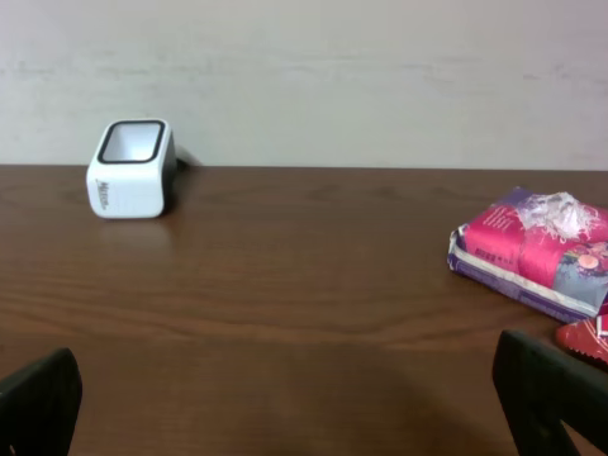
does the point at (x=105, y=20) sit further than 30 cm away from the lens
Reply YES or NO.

YES.

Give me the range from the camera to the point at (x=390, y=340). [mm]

Approx. 326 mm.

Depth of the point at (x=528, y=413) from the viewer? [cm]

Approx. 8.6 cm.

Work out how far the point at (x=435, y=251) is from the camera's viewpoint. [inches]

Approx. 17.0 in.

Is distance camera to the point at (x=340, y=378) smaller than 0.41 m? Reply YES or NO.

YES.

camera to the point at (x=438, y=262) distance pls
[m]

Approx. 0.416 m.

